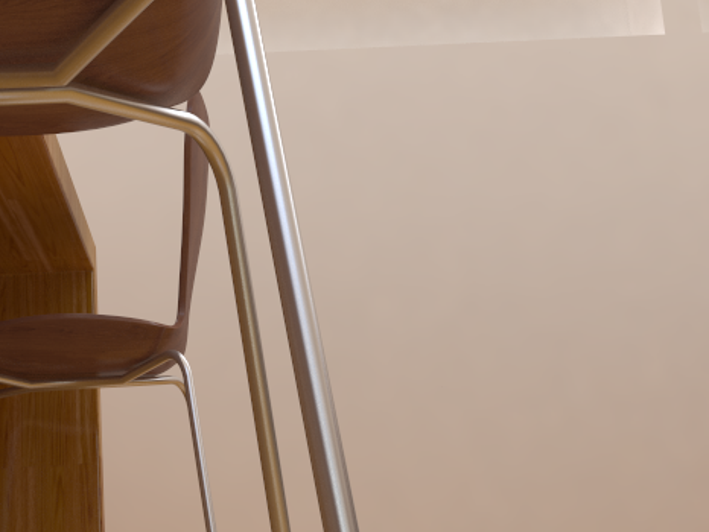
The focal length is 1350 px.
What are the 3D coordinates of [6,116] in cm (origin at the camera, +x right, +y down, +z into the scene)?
(-20, -9, 76)

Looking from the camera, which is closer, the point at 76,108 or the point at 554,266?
the point at 76,108

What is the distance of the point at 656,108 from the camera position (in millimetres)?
3066

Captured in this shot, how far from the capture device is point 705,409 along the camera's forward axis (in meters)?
2.93

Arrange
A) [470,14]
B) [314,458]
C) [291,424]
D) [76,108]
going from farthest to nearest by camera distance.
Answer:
[470,14]
[291,424]
[76,108]
[314,458]

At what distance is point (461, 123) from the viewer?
3011mm

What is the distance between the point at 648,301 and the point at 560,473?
42cm

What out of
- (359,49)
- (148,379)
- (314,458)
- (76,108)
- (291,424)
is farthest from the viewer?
(359,49)

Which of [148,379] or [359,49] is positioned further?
[359,49]

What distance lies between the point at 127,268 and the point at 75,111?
6.96ft

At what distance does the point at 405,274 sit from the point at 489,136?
0.37 m

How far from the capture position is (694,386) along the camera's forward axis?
9.63 feet

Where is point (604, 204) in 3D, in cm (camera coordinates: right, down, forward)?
(54, -14, 300)

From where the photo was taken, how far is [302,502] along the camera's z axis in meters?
2.79

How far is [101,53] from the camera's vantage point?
0.68 m

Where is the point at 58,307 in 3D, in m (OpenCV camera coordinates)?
(-0.46, 0.07, 2.06)

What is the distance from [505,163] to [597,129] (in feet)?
0.73

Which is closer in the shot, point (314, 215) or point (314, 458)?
point (314, 458)

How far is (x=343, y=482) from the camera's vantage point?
466 millimetres

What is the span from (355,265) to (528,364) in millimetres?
422

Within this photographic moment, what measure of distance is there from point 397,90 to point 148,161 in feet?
1.89

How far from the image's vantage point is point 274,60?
9.84ft

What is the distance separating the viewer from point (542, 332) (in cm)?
293
